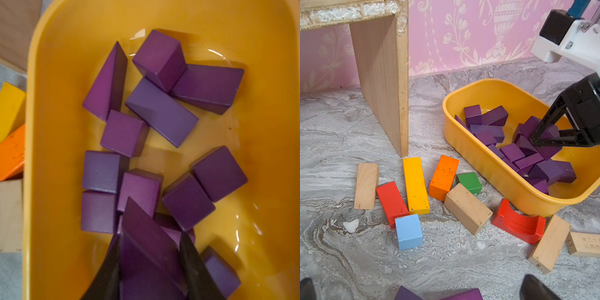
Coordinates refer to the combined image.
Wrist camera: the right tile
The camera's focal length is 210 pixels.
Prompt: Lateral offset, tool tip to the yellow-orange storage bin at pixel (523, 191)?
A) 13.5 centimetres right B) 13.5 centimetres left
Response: A

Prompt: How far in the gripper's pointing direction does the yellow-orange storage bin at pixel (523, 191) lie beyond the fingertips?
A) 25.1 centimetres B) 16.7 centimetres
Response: B

